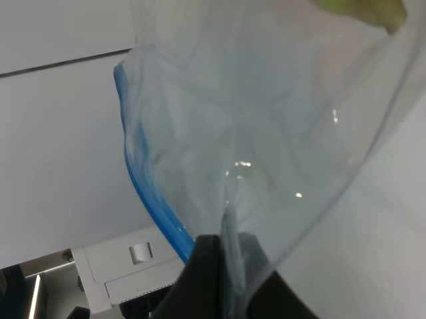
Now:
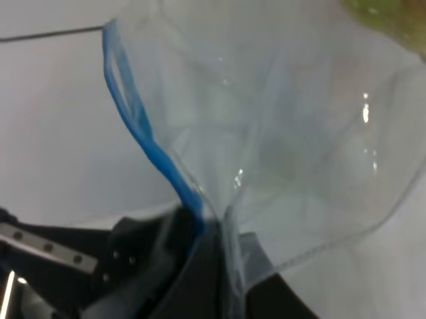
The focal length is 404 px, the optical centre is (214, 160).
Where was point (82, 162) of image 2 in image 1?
[93, 184]
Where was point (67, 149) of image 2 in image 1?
[78, 172]
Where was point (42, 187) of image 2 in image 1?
[56, 210]
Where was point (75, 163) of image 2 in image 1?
[87, 186]
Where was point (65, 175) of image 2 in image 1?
[78, 198]
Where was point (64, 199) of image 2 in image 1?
[78, 221]
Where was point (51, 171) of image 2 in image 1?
[64, 195]
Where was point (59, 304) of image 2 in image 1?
on the gripper
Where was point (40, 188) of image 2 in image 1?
[54, 212]
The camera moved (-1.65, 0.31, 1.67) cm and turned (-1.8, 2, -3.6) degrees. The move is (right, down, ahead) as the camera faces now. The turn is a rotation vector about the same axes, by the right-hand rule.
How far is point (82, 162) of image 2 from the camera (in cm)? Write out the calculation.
Same point in image 1: (93, 184)
Lens distortion: small
Without the rotation = (93, 184) rotated by (1.8, -2, 3.6) degrees = (77, 163)
Disparity in x = 77 - 82 = -5 px, too small to triangulate
Depth: about 87.3 cm
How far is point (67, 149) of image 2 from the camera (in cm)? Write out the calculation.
Same point in image 1: (78, 172)
Lens distortion: small
Without the rotation = (78, 172) rotated by (1.8, -2, 3.6) degrees = (62, 150)
Disparity in x = 62 - 67 = -5 px, too small to triangulate
Depth: about 84.8 cm
